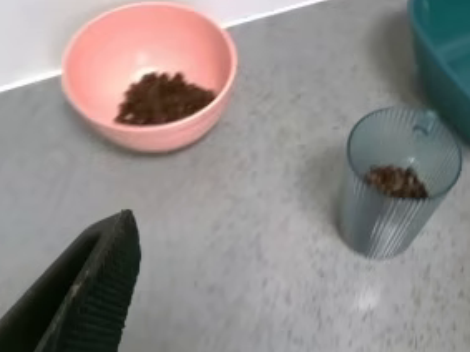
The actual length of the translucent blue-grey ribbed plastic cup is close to 12.1 cm.
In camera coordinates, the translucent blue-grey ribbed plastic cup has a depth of 41.7 cm.
